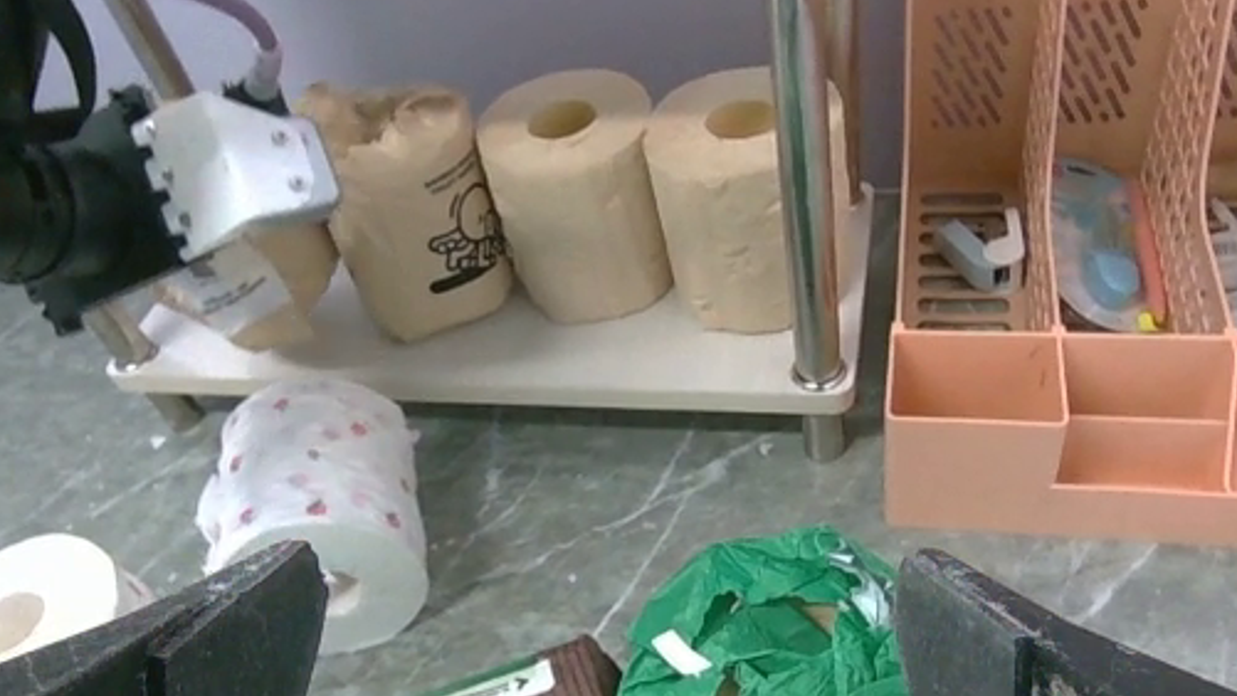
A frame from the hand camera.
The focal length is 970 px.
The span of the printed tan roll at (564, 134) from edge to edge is 8.9 cm.
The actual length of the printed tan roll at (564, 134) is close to 14.9 cm.
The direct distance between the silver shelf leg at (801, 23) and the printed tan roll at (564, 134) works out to 22.1 cm.
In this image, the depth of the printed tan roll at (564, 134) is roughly 57.4 cm.
